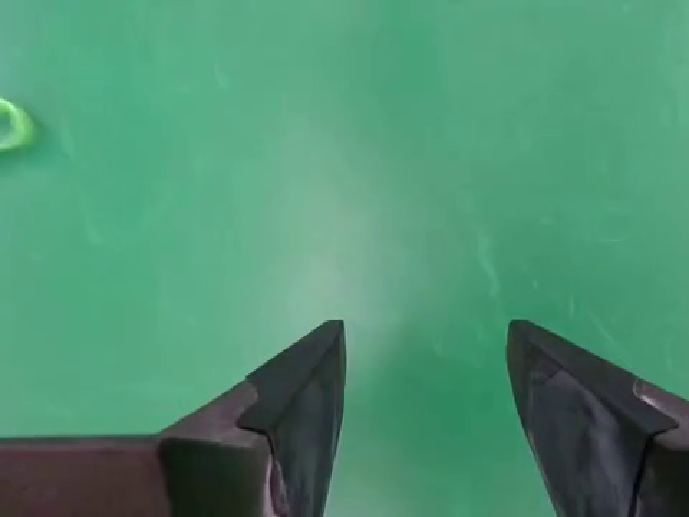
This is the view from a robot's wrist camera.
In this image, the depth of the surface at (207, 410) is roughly 6.7cm.
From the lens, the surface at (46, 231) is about 19.0cm away.
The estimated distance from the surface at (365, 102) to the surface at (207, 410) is 13.8cm.
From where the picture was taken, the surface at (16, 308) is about 18.6cm away.
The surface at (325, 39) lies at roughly 18.3cm from the camera.
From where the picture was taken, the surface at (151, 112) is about 19.1cm away.
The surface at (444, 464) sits 14.8cm from the camera.
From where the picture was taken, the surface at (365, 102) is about 17.6cm away.
